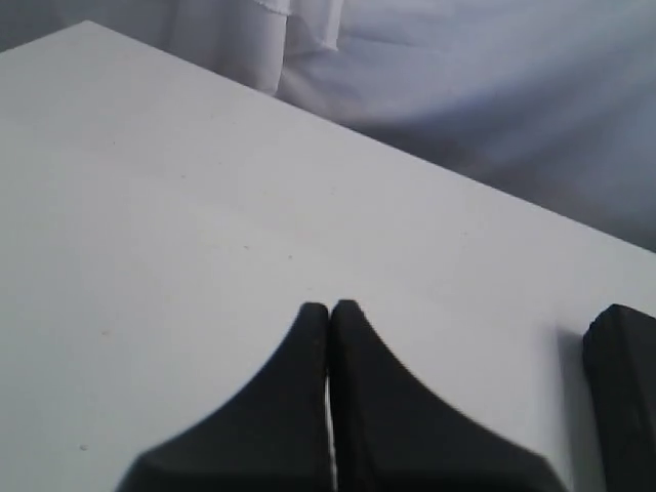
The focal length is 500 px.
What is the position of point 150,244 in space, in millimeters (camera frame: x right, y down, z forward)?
(-157, 19, 451)

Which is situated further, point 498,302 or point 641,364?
point 498,302

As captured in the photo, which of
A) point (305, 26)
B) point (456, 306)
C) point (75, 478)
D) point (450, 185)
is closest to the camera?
point (75, 478)

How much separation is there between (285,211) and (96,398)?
0.259m

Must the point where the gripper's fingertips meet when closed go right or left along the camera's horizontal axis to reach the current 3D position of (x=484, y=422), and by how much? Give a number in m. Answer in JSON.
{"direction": "right", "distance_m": 0.124}

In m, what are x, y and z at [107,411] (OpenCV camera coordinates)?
(-0.143, 0.123, 0.334)

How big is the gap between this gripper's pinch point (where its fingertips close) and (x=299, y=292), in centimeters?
33.8

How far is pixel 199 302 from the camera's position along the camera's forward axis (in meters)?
0.418

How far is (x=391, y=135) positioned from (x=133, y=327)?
0.641m

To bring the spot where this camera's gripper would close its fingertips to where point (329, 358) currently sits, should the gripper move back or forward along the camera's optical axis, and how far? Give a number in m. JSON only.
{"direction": "back", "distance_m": 0.023}

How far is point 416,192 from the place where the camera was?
0.630 m

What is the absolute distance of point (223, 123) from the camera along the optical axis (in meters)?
0.631

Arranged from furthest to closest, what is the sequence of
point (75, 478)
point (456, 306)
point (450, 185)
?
point (450, 185), point (456, 306), point (75, 478)

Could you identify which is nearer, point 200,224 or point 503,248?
point 200,224

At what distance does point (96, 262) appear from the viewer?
421 mm

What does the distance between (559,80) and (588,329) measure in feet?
1.471

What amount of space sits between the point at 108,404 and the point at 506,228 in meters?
0.478

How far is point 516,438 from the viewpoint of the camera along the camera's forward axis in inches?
15.85

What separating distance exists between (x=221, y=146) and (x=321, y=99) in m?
0.385

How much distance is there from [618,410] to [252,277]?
31.6cm

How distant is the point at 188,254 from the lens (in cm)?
45.4

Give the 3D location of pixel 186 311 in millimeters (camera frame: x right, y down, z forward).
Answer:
(-113, 71, 408)

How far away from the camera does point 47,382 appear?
33.7 cm

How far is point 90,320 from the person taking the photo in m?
0.380

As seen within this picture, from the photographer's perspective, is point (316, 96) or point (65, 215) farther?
point (316, 96)

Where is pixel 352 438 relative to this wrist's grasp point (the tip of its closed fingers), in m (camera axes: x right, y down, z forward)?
(0.002, -0.003, -0.051)

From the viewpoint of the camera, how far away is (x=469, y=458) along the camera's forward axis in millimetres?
56
